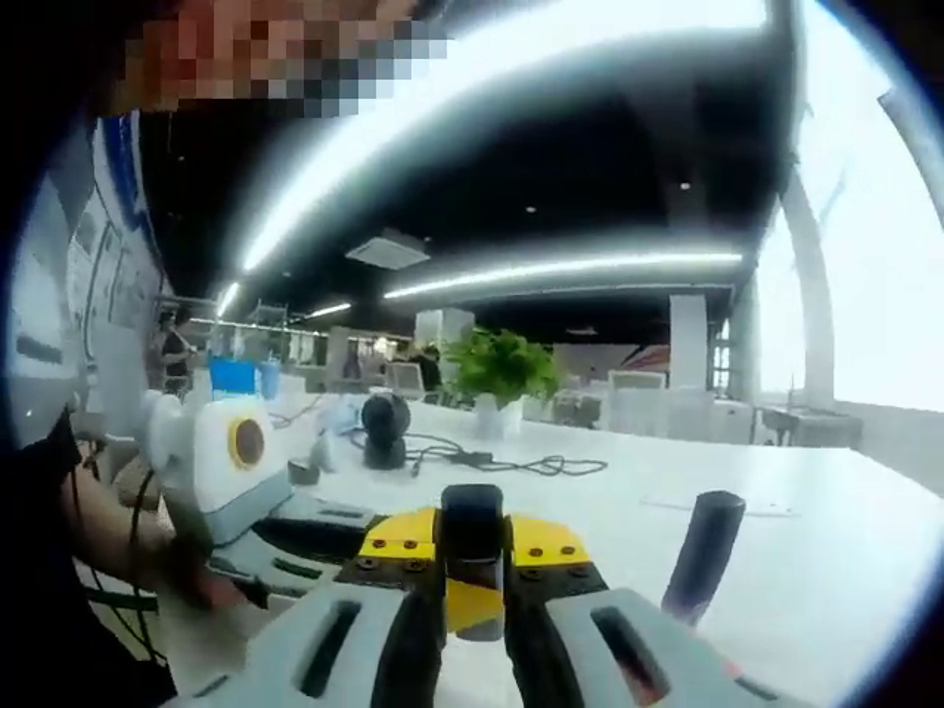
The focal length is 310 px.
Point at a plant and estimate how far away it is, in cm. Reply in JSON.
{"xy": [503, 365], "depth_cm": 85.7}
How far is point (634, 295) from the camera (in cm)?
483.5
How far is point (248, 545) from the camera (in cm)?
10.3
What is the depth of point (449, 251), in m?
3.947
